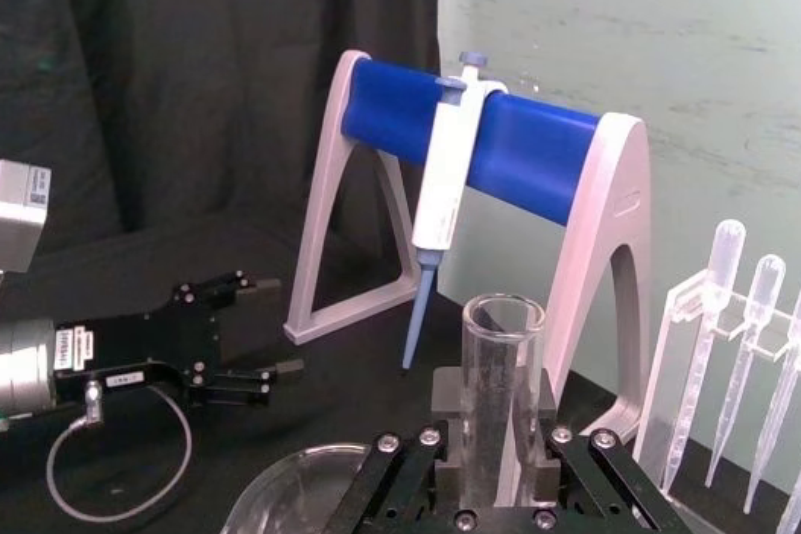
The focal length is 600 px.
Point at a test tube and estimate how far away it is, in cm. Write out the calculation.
Position in the image: (500, 323)
Opposite edges: (460, 400), (536, 402)
Apparent size = √((536 - 460)² + (402 - 400)²) = 76 px
Physical size ≈ 1.7 cm
Distance from the camera = focal length × physical size / apparent size = 600 × 1.7 / 76 = 13.4 cm
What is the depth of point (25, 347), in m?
0.351
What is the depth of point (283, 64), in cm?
83.0
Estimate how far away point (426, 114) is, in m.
0.465
